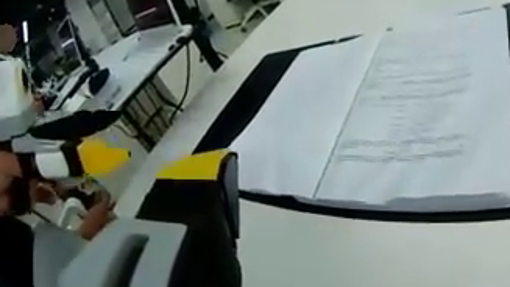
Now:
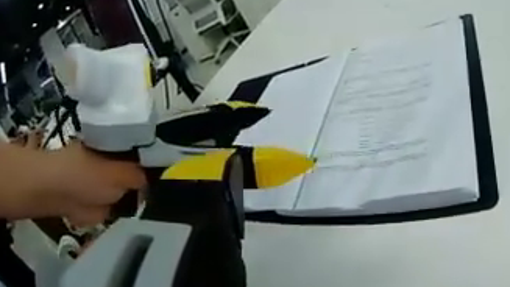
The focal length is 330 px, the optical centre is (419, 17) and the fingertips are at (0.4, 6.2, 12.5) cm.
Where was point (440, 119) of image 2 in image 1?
[478, 115]
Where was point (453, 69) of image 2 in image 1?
[494, 61]
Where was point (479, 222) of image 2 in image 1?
out of view
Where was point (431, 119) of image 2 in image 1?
[468, 113]
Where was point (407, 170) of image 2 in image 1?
[440, 168]
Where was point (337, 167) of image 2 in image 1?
[364, 157]
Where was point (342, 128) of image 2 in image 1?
[371, 115]
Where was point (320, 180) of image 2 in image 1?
[344, 169]
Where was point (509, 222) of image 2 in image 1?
out of view
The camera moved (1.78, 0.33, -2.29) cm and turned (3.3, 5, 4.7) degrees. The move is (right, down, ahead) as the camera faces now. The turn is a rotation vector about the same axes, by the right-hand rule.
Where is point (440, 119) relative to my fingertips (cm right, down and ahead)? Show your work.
In image 1: (478, 115)
Lens distortion: too large to triangulate
Depth ~ 32.1 cm
Right of the camera ~ 2.2 cm
Down from the camera ~ 10.3 cm
Offset = (right, down, depth) - fingertips = (2.2, 10.3, 32.1) - (0.4, 6.2, 12.5) = (1.8, 4.1, 19.6) cm
Between the fingers? no
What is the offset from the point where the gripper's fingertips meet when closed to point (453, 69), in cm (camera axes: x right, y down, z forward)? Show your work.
In image 1: (494, 61)
Lens distortion: too large to triangulate
Depth ~ 39.0 cm
Right of the camera = (x - centre x) * depth / focal length = (453 - 419) * 39.0 / 330 = 4.0 cm
Down from the camera = (y - centre y) * depth / focal length = (69 - 17) * 39.0 / 330 = 6.1 cm
Offset = (right, down, depth) - fingertips = (4.0, 6.1, 39.0) - (0.4, 6.2, 12.5) = (3.6, -0.1, 26.5) cm
Between the fingers? no
